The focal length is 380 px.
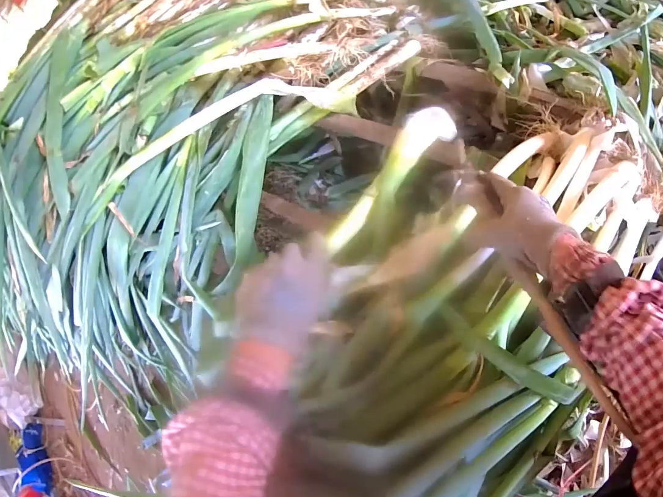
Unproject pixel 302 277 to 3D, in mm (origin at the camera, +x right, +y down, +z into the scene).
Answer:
(-29, 28, 368)

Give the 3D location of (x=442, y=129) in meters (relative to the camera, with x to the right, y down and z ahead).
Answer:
(0.153, -0.180, 0.519)

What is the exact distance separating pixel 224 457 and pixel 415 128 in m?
0.460

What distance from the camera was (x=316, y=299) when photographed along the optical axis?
37.2 cm

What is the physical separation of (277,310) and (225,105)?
37.3 cm

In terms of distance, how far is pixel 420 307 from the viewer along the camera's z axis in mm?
438

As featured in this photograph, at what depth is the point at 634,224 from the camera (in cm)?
40.3

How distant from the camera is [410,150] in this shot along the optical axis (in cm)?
49.4

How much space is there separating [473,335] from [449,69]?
50.4 centimetres

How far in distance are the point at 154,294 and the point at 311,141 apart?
1.810ft

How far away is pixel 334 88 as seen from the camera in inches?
24.41

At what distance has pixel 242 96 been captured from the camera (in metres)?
0.562

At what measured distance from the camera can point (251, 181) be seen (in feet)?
1.877

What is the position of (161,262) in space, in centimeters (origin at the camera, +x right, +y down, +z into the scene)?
(-27.3, 1.3, 55.0)

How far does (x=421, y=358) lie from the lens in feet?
1.313

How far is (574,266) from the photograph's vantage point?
261mm
